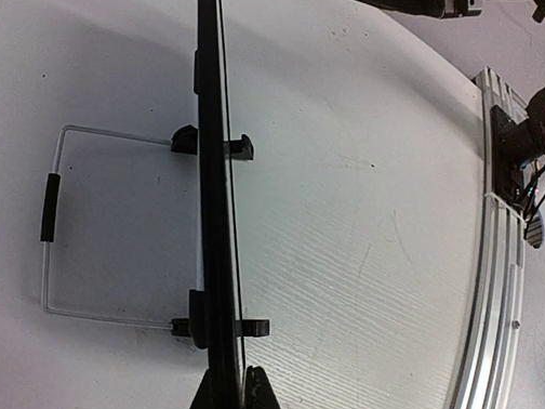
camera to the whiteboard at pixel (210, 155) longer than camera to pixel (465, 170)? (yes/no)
No
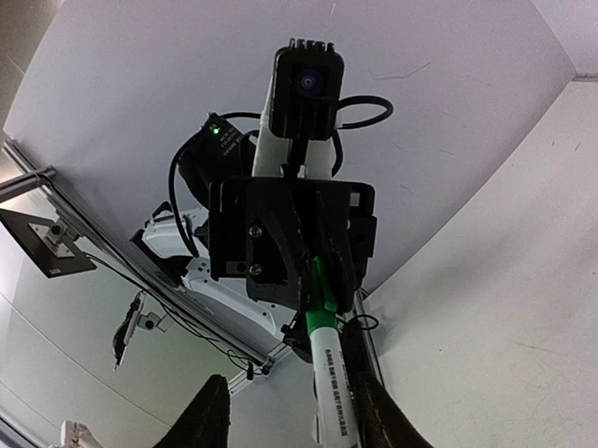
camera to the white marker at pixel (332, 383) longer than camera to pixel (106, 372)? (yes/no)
No
